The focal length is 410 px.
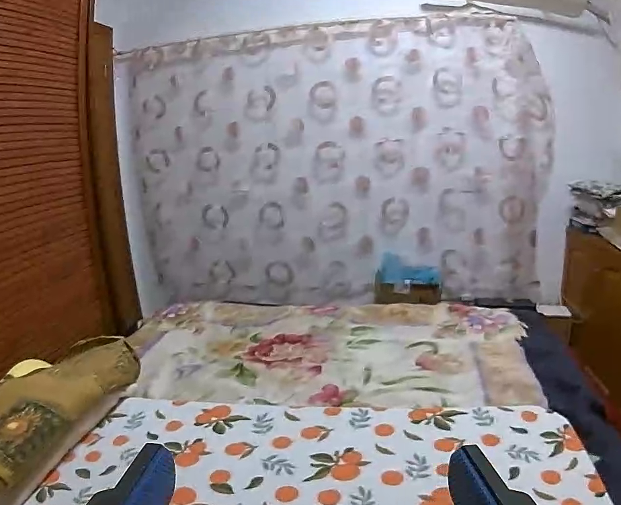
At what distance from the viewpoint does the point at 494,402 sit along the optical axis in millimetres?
873

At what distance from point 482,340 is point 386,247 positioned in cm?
102.5

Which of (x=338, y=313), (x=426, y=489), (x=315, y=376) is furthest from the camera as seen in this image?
(x=338, y=313)

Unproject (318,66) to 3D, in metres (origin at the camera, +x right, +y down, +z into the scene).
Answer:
(0.040, -0.996, 2.060)

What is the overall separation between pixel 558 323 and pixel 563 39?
1.589 meters

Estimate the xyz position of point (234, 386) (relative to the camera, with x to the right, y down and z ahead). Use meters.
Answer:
(-0.195, 0.338, 1.017)

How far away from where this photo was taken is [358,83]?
6.724ft

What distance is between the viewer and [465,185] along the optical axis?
2.043 meters

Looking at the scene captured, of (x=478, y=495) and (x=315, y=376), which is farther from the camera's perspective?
(x=315, y=376)

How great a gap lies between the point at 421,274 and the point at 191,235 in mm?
1281

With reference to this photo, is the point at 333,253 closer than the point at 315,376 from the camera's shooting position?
No

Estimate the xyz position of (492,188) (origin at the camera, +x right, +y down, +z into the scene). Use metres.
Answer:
(0.930, -0.364, 2.007)

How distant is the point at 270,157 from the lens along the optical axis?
7.192ft

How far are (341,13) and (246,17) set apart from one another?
513 millimetres

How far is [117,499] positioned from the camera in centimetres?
8.1

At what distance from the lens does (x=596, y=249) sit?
1666mm

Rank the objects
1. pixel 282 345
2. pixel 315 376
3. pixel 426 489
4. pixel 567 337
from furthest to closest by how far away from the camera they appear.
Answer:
pixel 567 337 > pixel 282 345 > pixel 315 376 > pixel 426 489

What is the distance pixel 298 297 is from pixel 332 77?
1.213 metres

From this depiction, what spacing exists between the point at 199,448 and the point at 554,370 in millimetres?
998

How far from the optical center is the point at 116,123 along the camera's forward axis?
2.276 m

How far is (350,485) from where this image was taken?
329 millimetres

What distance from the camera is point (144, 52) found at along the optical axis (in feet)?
7.176

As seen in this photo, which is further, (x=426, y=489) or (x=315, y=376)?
(x=315, y=376)
